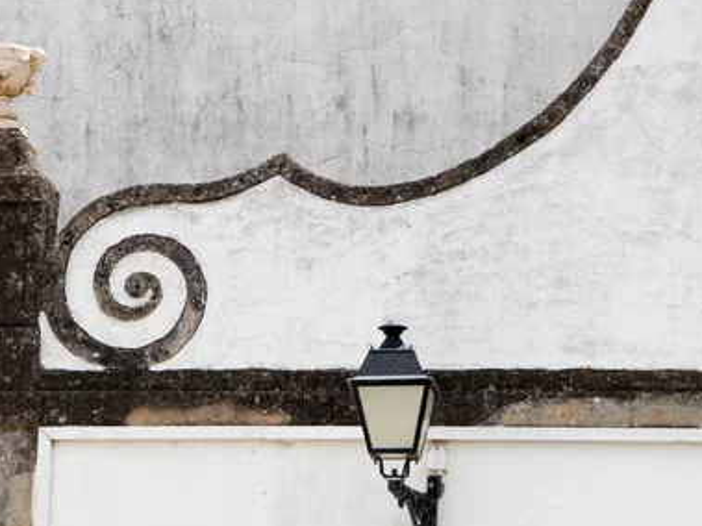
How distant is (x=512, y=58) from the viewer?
20306mm

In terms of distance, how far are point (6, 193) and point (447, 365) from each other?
5.91 feet

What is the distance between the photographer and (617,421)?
15138 millimetres

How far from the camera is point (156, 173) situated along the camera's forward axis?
20496 millimetres

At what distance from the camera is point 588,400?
15.2 meters

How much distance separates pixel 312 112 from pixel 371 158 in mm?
392

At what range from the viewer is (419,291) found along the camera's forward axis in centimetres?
1546

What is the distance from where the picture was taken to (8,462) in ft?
50.8

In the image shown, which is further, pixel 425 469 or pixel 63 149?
pixel 63 149

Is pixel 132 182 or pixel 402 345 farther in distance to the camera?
pixel 132 182

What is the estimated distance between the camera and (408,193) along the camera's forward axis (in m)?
15.5

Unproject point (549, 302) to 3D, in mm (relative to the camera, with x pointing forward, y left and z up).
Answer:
(15359, -737, -148)

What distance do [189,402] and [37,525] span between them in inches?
28.6

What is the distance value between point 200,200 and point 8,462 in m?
1.22

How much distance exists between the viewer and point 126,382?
50.9 ft

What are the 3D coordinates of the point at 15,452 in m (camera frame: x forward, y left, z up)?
(15.49, 1.26, -0.71)

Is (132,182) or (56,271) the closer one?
(56,271)

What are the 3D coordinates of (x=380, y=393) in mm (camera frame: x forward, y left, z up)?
(14372, -103, -454)

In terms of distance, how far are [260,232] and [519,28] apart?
16.3 feet

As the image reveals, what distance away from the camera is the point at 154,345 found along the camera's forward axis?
15.5 meters

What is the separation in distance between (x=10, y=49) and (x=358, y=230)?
150 centimetres
